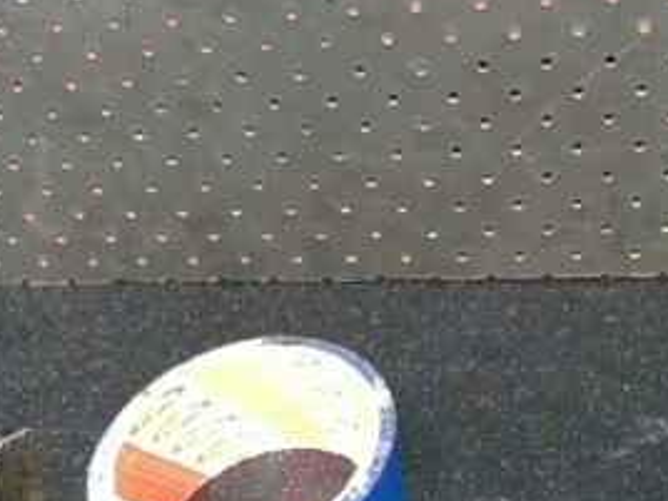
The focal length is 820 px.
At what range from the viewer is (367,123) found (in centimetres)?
34.5

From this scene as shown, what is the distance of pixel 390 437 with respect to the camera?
9.61 inches

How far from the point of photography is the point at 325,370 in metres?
0.274

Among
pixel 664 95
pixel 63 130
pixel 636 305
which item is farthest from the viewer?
pixel 63 130

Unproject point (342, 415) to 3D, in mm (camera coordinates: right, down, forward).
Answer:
(4, 55, 282)

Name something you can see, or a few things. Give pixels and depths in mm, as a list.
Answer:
- blue tape roll [252, 482]: 299 mm

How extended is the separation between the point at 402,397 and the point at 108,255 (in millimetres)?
171

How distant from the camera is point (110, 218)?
1.305ft

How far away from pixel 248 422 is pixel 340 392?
3.8cm

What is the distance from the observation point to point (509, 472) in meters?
0.284

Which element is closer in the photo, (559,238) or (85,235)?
(559,238)

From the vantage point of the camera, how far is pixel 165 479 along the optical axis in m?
0.274

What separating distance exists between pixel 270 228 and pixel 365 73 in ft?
0.295

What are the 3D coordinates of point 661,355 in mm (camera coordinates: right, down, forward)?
(131, 42, 317)

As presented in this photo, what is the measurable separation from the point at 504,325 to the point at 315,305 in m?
0.087

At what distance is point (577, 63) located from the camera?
313mm

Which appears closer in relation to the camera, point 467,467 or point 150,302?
point 467,467

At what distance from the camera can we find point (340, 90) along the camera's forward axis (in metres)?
0.340
